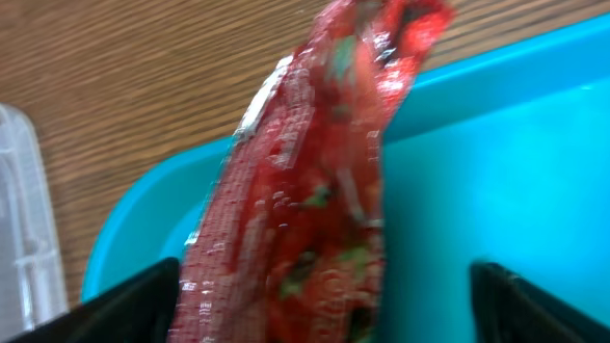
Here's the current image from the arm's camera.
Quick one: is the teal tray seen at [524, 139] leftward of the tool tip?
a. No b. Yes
a
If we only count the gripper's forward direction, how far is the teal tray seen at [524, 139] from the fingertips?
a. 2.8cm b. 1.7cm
a
